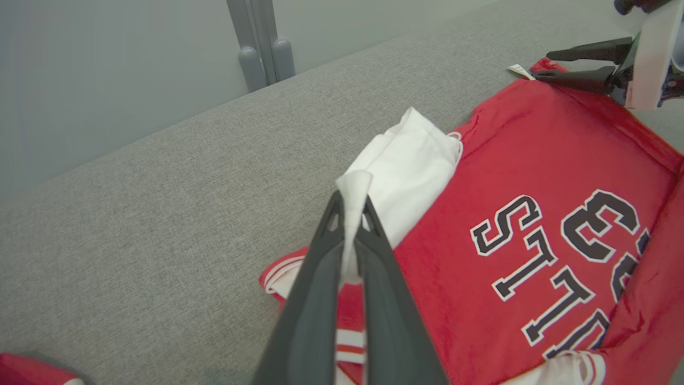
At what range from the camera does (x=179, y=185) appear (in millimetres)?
210

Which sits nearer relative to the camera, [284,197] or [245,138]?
[284,197]

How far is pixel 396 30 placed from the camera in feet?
2.206

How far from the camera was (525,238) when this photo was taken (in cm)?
20.0

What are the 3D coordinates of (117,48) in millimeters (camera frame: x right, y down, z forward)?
(-344, -209, 384)

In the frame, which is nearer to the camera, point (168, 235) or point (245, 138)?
point (168, 235)

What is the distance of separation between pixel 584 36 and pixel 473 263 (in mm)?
476

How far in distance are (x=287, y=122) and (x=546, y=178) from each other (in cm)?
24.6

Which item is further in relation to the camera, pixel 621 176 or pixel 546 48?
pixel 546 48

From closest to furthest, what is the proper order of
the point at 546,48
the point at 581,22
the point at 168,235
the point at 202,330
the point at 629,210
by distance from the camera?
the point at 202,330
the point at 168,235
the point at 629,210
the point at 546,48
the point at 581,22

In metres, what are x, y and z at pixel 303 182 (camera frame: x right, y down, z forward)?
(-0.032, -0.002, 0.216)

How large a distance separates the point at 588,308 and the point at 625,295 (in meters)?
0.034

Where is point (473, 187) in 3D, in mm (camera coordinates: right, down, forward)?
(112, 2, 221)

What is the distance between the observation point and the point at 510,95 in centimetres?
28.4

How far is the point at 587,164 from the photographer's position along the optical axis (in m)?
0.242

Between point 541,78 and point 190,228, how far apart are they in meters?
0.404

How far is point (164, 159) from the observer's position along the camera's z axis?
0.741 feet

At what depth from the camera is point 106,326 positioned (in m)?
0.155

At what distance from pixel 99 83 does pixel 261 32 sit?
284 millimetres

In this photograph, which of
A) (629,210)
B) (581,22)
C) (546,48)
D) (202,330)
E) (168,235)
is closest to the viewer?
(202,330)

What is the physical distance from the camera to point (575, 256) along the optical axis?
0.638ft

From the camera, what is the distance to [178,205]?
200mm

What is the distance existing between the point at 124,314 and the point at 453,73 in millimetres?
378
